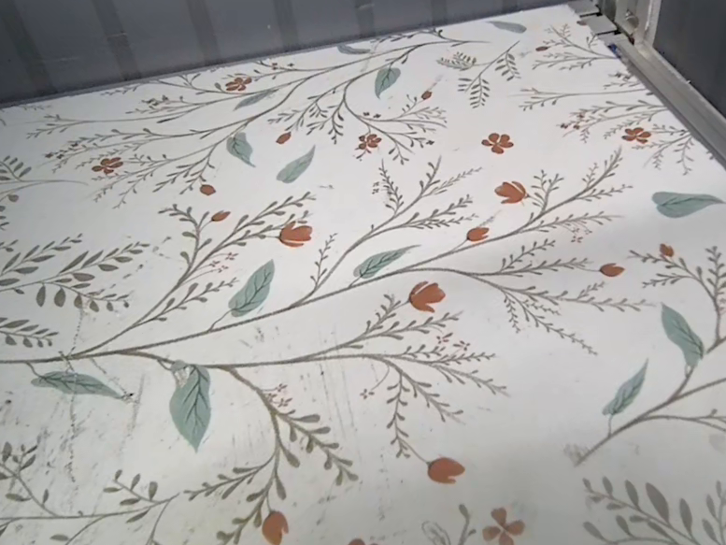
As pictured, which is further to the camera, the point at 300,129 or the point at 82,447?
the point at 300,129

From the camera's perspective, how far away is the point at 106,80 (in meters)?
0.467

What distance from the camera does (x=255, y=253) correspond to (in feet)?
0.986

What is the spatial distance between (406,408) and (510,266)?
0.079 metres

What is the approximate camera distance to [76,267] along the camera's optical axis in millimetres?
312

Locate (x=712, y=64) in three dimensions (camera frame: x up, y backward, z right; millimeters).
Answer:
(133, -393, 238)

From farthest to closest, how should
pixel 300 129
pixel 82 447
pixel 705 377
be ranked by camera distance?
pixel 300 129
pixel 82 447
pixel 705 377

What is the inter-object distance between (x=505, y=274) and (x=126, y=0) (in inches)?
12.58

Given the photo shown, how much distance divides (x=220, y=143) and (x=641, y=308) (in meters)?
0.240

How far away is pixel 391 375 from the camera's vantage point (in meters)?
0.243

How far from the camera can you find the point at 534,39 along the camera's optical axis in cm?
39.9

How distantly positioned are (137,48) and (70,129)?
0.300ft

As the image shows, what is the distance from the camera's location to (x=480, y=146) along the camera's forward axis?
331 millimetres

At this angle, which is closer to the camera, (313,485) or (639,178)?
(313,485)

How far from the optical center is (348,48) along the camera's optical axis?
0.422 metres

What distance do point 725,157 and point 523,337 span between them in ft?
0.500

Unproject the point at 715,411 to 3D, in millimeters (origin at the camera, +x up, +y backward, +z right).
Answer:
(-46, -209, 125)

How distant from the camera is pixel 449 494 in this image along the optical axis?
0.208 m

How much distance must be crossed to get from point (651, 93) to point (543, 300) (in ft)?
0.544

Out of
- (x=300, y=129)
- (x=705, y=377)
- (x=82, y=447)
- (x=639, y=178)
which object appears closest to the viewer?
(x=705, y=377)

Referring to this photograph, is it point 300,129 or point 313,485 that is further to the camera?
point 300,129

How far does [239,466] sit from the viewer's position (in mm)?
228

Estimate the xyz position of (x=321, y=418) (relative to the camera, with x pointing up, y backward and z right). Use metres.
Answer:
(-0.049, -0.235, -0.013)
